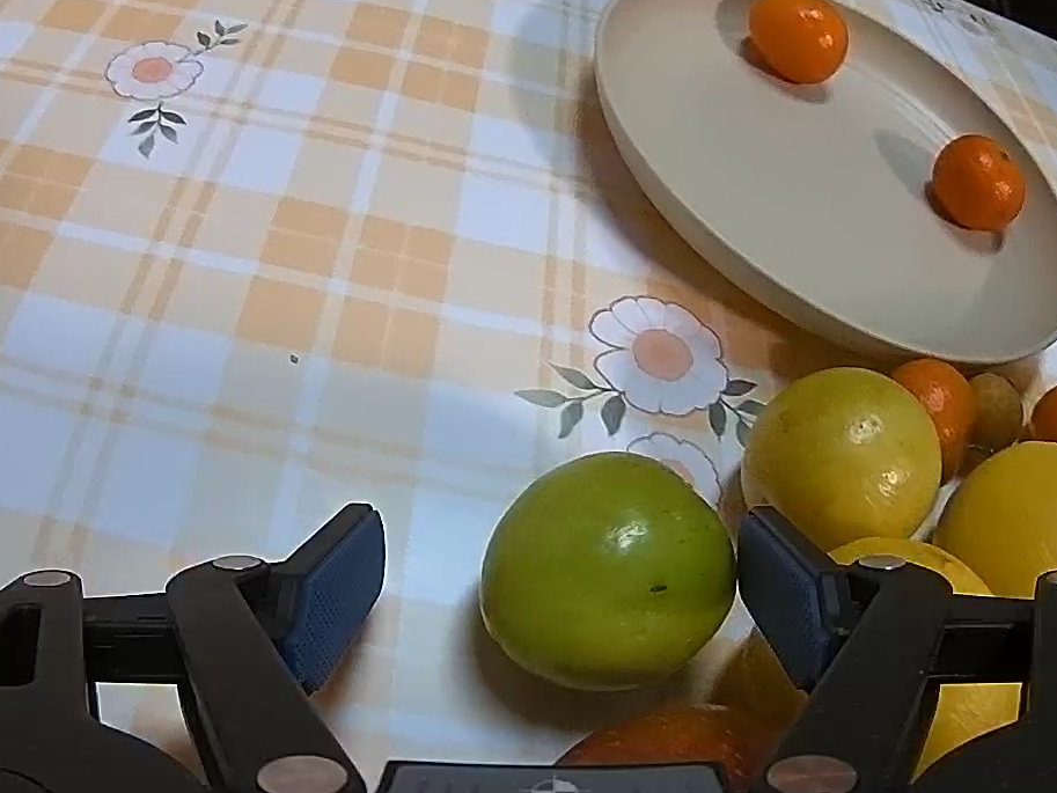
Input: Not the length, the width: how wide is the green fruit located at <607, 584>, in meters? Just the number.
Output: 0.044
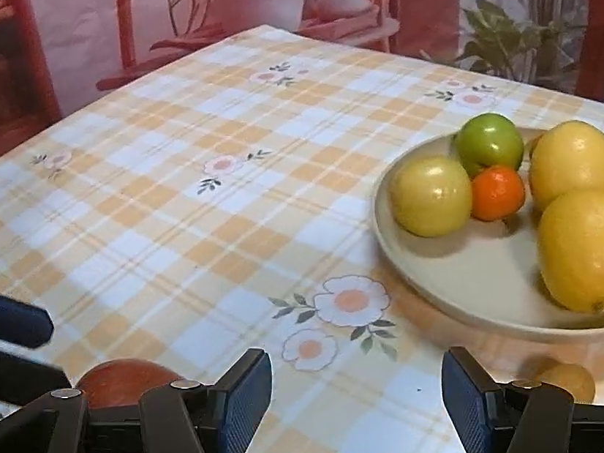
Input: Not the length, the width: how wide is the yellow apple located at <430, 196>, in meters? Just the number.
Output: 0.047
